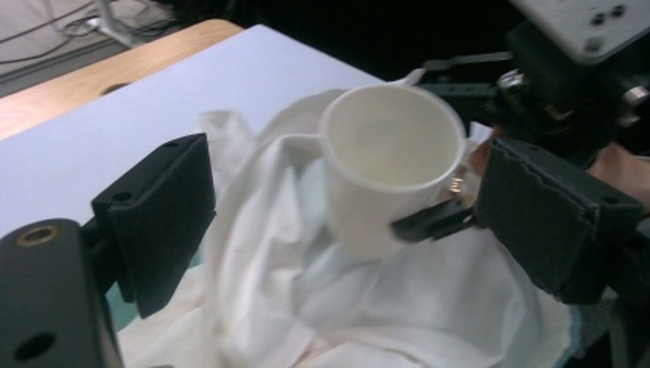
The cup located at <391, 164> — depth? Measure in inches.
Its depth is about 8.3 inches.
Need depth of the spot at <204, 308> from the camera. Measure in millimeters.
It's 186 millimeters away.
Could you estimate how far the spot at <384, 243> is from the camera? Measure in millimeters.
Maybe 212 millimeters.
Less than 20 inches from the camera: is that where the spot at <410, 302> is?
Yep
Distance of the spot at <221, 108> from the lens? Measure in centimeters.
Roughly 40.3 centimeters from the viewpoint.
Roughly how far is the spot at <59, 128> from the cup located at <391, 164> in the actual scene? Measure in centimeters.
Just about 35.0 centimeters.
